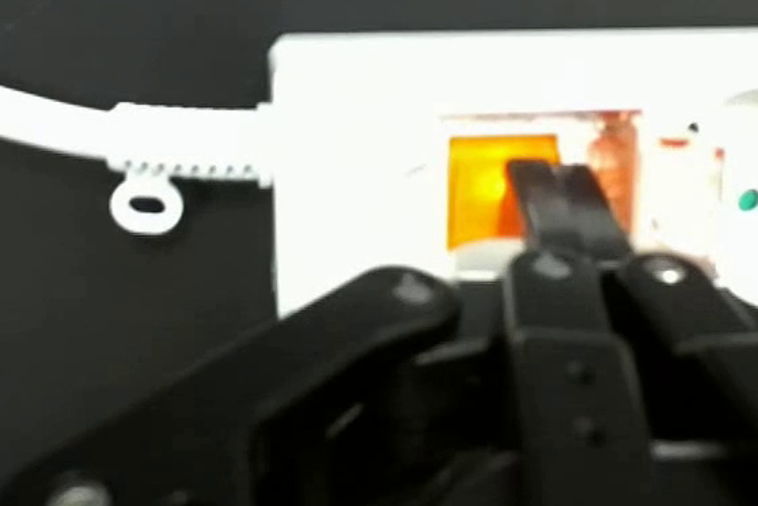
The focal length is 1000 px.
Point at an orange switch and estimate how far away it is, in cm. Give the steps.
Location: (480, 196)
Endpoints: (503, 136), (503, 237)
Span in pixels = 237 − 136 = 101 px
Real span ≈ 1.8 cm
Depth = focal length × real span ÷ span in pixels = 1000 × 1.8 ÷ 101 = 17.8 cm
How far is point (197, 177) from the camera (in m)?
0.203
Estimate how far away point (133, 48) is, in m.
0.198
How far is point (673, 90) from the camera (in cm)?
17.9
